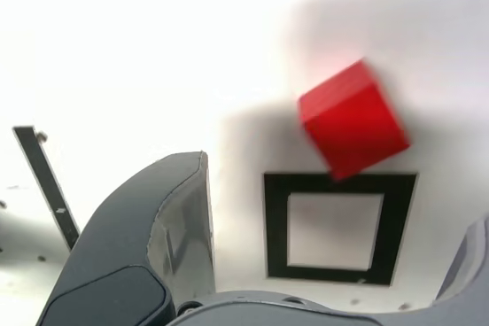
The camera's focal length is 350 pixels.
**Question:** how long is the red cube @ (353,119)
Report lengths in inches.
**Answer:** 2.1 inches

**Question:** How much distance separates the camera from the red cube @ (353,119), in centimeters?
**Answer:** 16.6 centimeters

